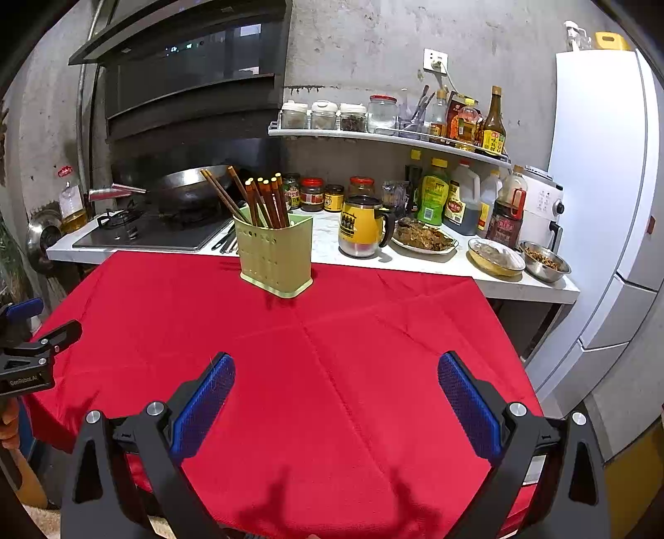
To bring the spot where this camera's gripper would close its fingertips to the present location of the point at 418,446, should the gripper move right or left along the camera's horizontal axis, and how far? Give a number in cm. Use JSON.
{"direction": "right", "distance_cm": 9.6}

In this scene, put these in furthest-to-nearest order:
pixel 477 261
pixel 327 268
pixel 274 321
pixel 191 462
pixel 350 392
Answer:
pixel 477 261 → pixel 327 268 → pixel 274 321 → pixel 350 392 → pixel 191 462

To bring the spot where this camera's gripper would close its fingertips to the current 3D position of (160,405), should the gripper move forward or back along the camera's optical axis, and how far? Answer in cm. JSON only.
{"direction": "back", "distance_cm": 6.6}

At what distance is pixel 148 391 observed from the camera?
0.258m

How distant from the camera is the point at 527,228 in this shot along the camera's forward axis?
2.184ft

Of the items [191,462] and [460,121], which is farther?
[460,121]

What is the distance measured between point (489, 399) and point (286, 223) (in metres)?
0.353

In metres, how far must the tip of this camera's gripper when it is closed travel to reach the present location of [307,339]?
0.255

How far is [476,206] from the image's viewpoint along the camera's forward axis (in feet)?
2.509

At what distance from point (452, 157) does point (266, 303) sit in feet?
2.590

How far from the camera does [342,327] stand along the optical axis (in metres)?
0.401

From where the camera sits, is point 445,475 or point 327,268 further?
point 327,268

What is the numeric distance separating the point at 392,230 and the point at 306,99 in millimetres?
594

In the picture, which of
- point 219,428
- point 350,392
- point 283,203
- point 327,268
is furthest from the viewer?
point 327,268

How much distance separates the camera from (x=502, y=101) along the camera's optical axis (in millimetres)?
621

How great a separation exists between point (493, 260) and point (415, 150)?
45.2 cm

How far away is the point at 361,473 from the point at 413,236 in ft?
1.950

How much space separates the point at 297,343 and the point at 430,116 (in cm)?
77.3

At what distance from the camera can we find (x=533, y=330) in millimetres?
755

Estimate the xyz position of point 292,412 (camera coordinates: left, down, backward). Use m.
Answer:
(0.051, 0.153, -0.274)

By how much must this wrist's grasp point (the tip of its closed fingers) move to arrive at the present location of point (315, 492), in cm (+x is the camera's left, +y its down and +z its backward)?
(2.1, 17.4, -6.4)

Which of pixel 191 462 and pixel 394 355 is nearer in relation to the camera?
pixel 191 462

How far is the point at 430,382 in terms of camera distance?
0.318 metres

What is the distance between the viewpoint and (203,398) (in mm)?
78

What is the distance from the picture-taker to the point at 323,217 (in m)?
0.841

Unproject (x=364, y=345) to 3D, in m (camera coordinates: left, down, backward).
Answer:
(-0.044, 0.093, -0.372)

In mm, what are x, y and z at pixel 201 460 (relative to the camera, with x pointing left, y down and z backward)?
(146, 194, -202)
